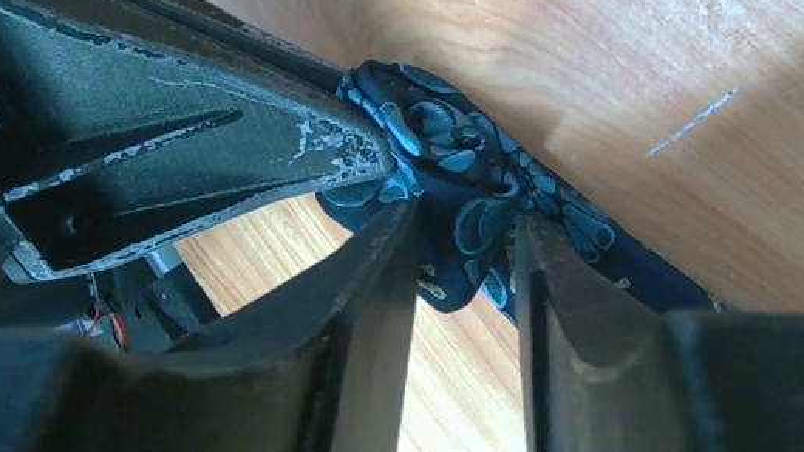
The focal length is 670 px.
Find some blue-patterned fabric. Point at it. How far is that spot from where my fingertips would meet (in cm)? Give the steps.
Where the fingertips would meet: pixel (464, 216), depth ≈ 14.9 cm
Blue-patterned fabric: pixel (476, 178), depth ≈ 14.4 cm
Ahead = object depth − fingertip depth = 14.4 − 14.9 = -0.5 cm
Right of the fingertips ≈ 0.3 cm
Down from the fingertips ≈ -0.9 cm
Total distance = √(ahead² + right² + down²) = √((-0.5)² + 0.3² + (-0.9)²) = 1.1 cm
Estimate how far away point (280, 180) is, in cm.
15.5
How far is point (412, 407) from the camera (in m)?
0.209
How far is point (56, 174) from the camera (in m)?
0.136
